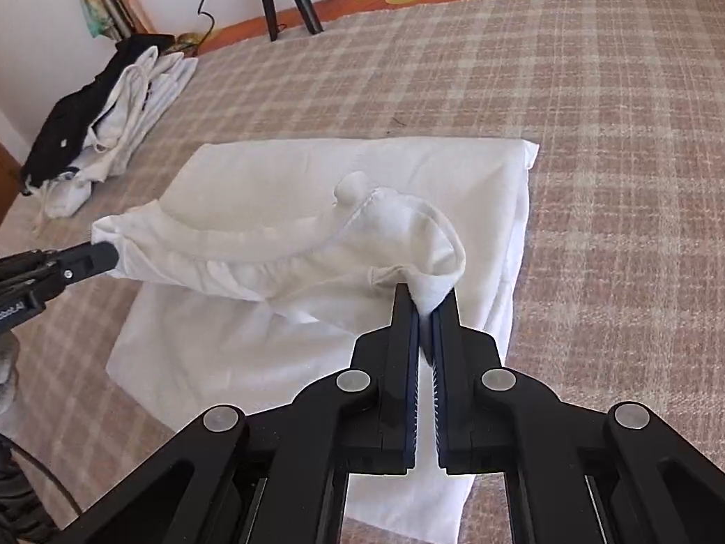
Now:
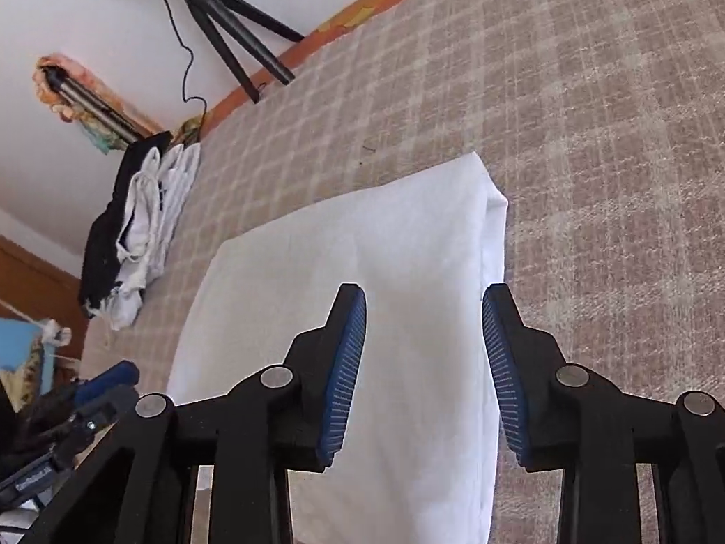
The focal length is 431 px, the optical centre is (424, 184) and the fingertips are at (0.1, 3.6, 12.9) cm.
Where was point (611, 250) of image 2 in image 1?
[617, 275]
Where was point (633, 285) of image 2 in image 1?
[630, 307]
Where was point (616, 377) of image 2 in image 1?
[604, 378]
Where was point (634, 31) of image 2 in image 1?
[668, 108]
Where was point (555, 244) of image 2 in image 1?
[570, 257]
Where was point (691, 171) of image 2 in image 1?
[691, 232]
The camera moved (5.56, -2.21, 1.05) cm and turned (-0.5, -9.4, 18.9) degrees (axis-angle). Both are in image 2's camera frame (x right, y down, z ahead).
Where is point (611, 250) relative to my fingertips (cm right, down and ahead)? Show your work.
In image 1: (617, 275)
Lens distortion: too large to triangulate
Depth by eye ≈ 16.2 cm
Right of the camera ≈ 7.6 cm
Down from the camera ≈ 2.7 cm
Offset = (right, down, depth) - fingertips = (7.6, 2.7, 16.2) - (0.1, 3.6, 12.9) = (7.5, -0.9, 3.3) cm
Would the fingertips close on that exact spot? no
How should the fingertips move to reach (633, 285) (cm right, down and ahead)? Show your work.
In image 1: (630, 307)
Lens distortion: too large to triangulate
Depth by eye ≈ 15.0 cm
Right of the camera ≈ 8.1 cm
Down from the camera ≈ 3.9 cm
Offset = (right, down, depth) - fingertips = (8.1, 3.9, 15.0) - (0.1, 3.6, 12.9) = (8.0, 0.3, 2.1) cm
Would the fingertips close on that exact spot? no
